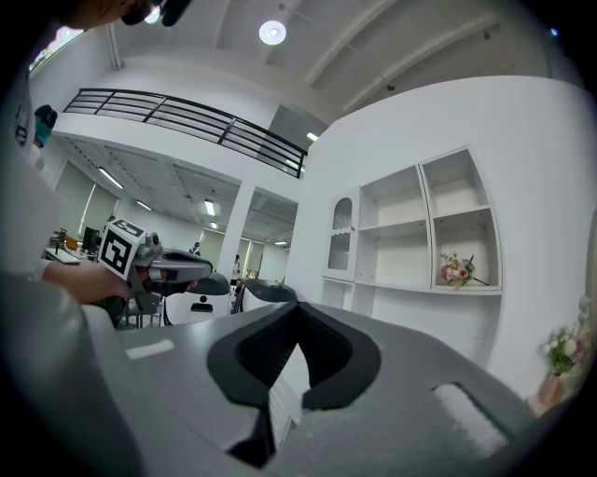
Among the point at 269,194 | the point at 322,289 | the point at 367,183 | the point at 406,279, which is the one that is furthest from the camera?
the point at 269,194

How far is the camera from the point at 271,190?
6.748 ft

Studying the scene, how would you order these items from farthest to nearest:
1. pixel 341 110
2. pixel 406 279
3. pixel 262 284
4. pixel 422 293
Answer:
pixel 341 110, pixel 262 284, pixel 406 279, pixel 422 293

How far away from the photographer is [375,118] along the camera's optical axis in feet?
3.693

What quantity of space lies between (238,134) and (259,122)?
0.769 meters

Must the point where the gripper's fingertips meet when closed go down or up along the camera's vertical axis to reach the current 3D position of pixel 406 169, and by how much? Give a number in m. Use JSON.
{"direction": "up", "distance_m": 0.422}

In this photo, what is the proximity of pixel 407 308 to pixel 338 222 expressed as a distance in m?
0.718

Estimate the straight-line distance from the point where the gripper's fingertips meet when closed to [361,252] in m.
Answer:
0.807

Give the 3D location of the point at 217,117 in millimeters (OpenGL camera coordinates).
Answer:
(-1462, 2131, -1864)

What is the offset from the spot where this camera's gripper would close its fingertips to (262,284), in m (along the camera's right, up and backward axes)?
(-0.347, -0.407, -1.183)

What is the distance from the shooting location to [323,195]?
166.3 cm

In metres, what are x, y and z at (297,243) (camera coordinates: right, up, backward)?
(-0.034, -0.097, -1.950)

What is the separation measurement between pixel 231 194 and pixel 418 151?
310.6 cm

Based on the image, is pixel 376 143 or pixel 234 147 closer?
pixel 376 143

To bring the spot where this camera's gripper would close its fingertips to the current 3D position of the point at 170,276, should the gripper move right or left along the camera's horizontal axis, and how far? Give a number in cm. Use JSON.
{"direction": "left", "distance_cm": 20.3}

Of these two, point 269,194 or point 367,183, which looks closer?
point 367,183

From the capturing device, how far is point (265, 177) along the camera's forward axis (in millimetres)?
2015

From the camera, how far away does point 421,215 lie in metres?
0.696

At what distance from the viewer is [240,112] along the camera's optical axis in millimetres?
2227

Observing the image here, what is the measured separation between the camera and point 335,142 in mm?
1714

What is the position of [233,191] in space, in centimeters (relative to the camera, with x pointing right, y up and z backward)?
(-134.6, 92.6, -265.9)

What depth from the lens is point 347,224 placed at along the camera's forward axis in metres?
0.913

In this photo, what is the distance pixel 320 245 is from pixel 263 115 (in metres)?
3.082

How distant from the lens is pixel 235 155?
1811 mm

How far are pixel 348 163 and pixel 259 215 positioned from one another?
8.131 ft

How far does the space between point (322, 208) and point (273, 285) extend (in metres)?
1.006

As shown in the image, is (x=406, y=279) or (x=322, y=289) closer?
(x=406, y=279)
